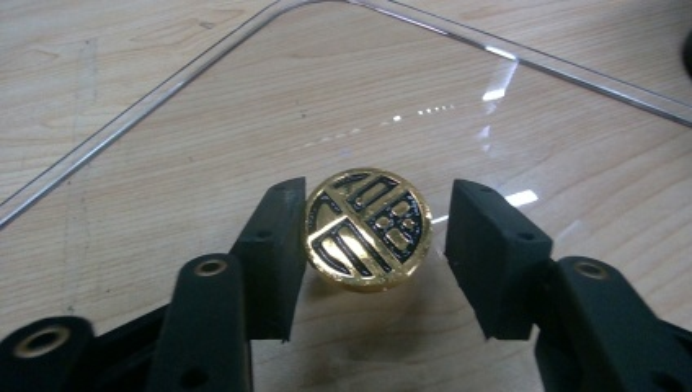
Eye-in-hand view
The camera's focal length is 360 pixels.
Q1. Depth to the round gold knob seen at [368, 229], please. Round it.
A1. Looks like 9 cm.

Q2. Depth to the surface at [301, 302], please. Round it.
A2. Looks like 11 cm.

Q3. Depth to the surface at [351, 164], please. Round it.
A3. Looks like 14 cm.

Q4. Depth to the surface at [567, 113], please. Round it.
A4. Looks like 15 cm.

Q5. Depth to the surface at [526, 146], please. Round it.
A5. Looks like 14 cm.

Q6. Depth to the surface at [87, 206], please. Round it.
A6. Looks like 14 cm.

